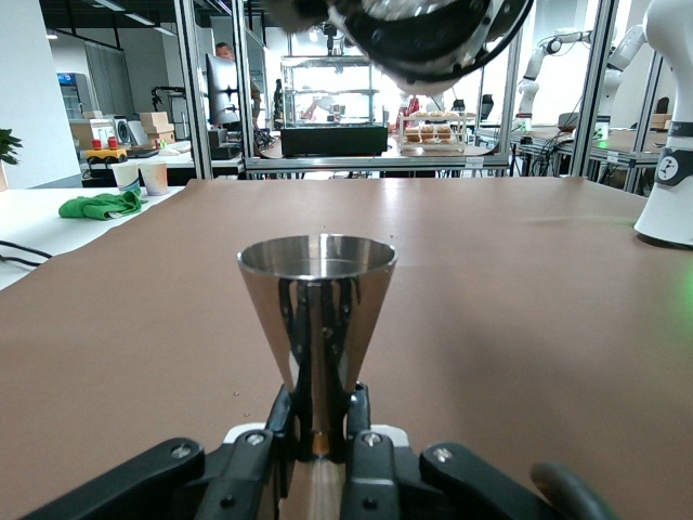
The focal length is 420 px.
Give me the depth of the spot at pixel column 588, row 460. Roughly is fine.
Roughly 0.27 metres.
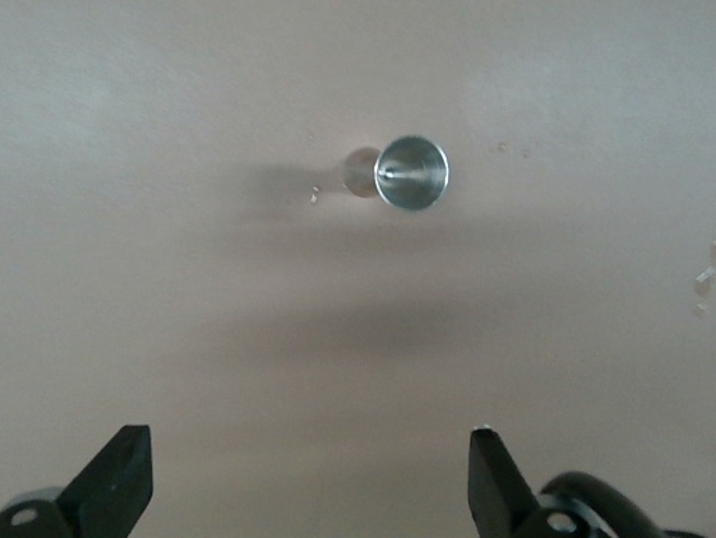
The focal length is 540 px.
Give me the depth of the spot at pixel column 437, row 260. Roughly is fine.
Roughly 0.48 metres.
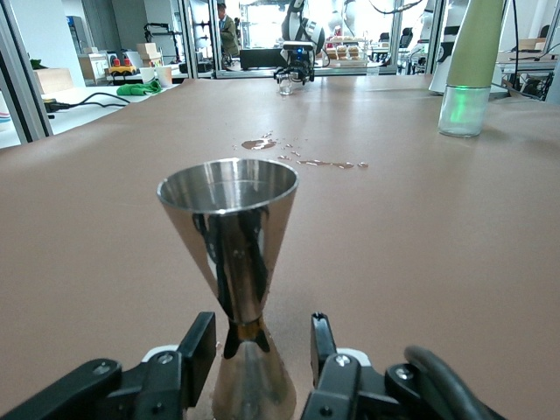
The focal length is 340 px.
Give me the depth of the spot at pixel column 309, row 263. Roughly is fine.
Roughly 0.27 metres.
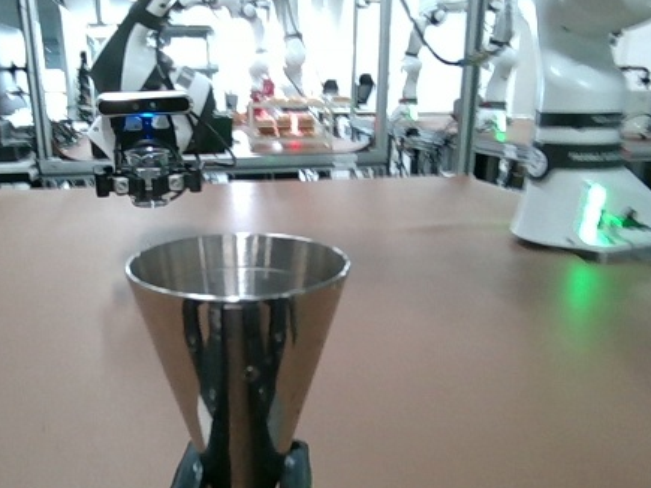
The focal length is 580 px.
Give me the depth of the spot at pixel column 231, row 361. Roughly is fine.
Roughly 0.11 metres.
